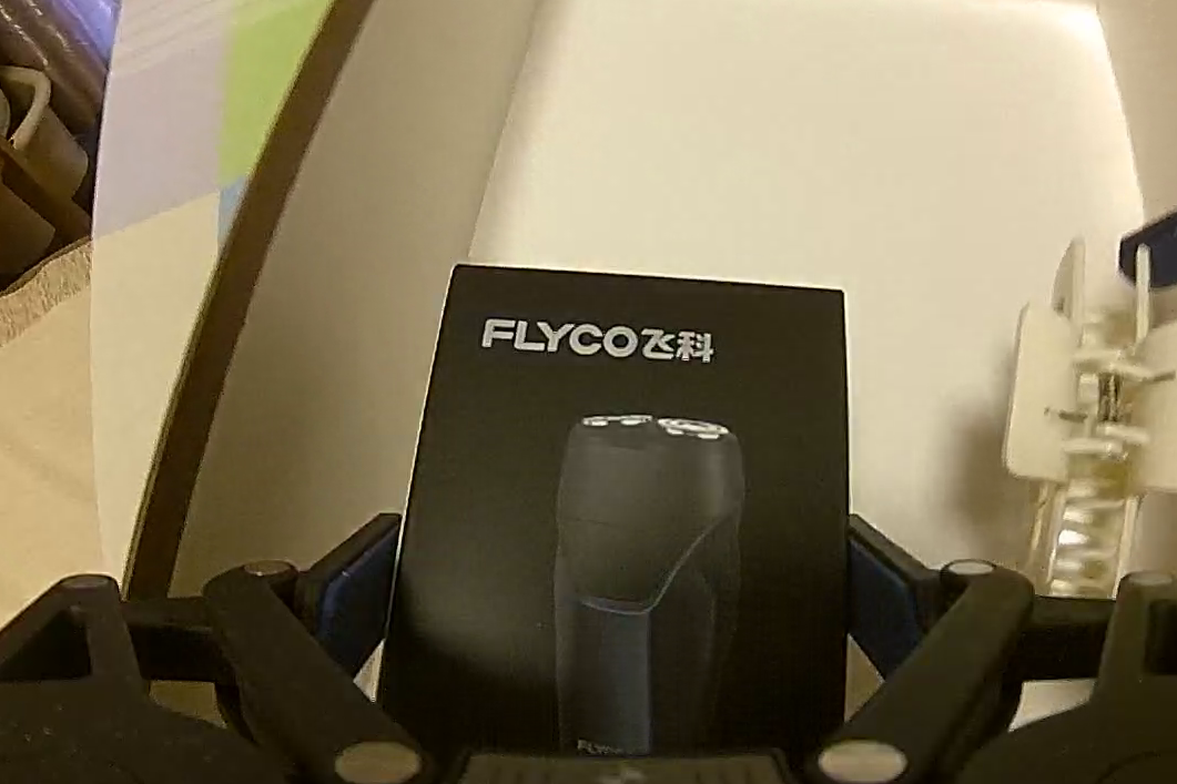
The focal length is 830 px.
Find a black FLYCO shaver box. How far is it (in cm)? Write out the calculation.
Position in the image: (630, 501)
Opposite edges: (407, 507), (845, 532)
Size in the image = √((845 - 407)² + (532 - 507)²) = 439 px
Actual size ≈ 7.4 cm
Depth = focal length · actual size / size in the image = 830 · 7.4 / 439 = 14.0 cm
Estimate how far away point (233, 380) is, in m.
0.151
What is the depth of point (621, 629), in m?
0.123
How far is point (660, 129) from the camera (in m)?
0.294
